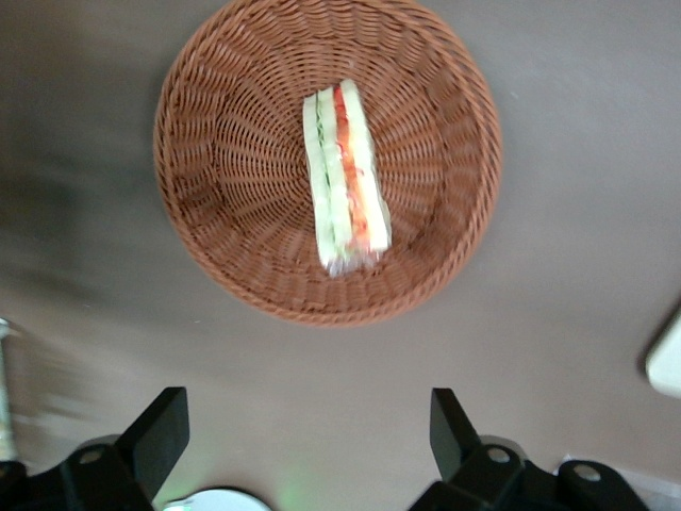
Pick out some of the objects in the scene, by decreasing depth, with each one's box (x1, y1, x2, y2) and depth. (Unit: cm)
brown wicker basket: [154, 0, 501, 326]; 39.1 cm
wrapped sandwich: [303, 80, 392, 277]; 29.7 cm

